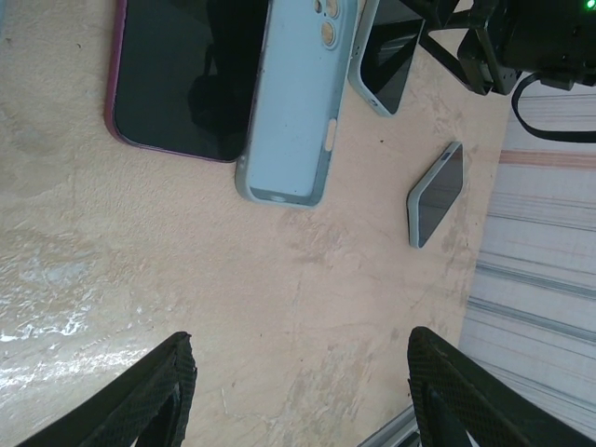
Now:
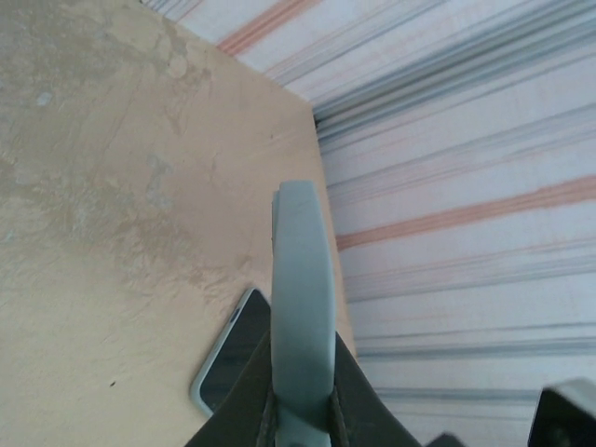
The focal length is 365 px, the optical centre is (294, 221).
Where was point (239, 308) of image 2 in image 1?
[449, 153]
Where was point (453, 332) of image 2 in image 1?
[584, 273]
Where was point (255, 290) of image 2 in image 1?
[461, 145]
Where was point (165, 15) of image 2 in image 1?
out of view
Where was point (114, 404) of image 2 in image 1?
[379, 167]
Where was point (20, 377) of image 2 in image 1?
[354, 99]
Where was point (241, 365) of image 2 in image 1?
[438, 200]
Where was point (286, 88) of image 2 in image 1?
out of view
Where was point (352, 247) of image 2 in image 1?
[506, 164]
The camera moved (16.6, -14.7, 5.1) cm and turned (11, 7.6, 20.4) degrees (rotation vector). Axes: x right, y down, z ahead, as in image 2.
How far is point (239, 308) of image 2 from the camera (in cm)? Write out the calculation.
Same point in image 1: (449, 153)
Lens distortion: small
Corrected for the turn = (449, 153) rotated by (-11, -7.6, -20.4) degrees = (373, 186)
Parallax in x = 373 - 239 = 134 px
Pixels from centre = 373 - 294 = 79 px
Depth = (focal length * move right - pixels from centre * move ahead) / parallax = (365 * 16.6 - 79 * 5.1) / 134 = (6059 - 402.9) / 134 = 5656.1 / 134 = 42.2 cm
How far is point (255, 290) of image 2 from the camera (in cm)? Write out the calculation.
Same point in image 1: (461, 145)
Lens distortion: small
Corrected for the turn = (461, 145) rotated by (-11, -7.6, -20.4) degrees = (380, 176)
Parallax in x = 380 - 255 = 125 px
Pixels from centre = 380 - 294 = 86 px
Depth = (focal length * move right - pixels from centre * move ahead) / parallax = (365 * 16.6 - 86 * 5.1) / 125 = (6059 - 438.6) / 125 = 5620.4 / 125 = 45.0 cm
